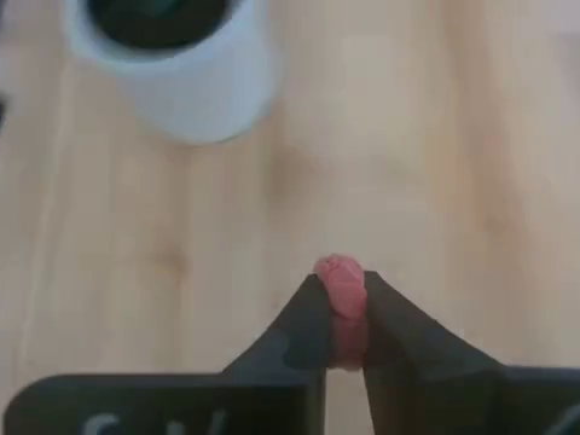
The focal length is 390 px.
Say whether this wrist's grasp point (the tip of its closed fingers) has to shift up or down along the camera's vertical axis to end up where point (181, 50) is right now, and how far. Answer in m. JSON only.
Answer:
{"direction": "up", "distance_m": 0.087}

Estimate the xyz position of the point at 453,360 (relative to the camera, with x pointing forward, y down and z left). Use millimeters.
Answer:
(59, 22, -25)

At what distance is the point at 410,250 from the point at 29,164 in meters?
0.221

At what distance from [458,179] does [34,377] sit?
23.8 centimetres

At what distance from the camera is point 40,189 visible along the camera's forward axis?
0.749 feet

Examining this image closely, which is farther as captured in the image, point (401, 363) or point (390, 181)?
point (390, 181)

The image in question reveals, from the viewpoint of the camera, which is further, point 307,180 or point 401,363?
point 307,180

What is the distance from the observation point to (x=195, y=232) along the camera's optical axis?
0.211 m

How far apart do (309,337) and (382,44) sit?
0.212 m

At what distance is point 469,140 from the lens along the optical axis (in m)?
0.209

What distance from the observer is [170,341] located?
196 mm

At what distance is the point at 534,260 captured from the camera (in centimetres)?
18.8

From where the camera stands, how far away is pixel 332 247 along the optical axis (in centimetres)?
20.1

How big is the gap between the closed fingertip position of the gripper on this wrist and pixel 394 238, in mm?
98

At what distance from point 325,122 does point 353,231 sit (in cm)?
6.5

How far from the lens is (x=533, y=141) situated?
20.5cm

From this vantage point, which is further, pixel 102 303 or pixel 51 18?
pixel 51 18

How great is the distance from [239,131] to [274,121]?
0.068 ft

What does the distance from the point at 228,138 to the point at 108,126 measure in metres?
0.074

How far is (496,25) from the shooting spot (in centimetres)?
22.7

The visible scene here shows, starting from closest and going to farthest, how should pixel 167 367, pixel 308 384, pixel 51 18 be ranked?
pixel 308 384 → pixel 167 367 → pixel 51 18

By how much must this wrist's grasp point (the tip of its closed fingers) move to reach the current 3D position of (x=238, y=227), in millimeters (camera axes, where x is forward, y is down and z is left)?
(100, -14, 42)

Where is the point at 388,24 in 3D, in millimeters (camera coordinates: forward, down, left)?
(235, -117, -60)

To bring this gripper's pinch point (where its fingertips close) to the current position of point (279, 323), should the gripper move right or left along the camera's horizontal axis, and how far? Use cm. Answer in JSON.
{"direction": "left", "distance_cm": 1.7}

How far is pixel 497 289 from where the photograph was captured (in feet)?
0.610

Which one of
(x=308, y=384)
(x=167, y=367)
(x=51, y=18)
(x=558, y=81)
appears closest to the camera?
(x=308, y=384)

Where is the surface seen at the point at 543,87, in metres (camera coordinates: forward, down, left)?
(0.213, -0.073, -0.143)
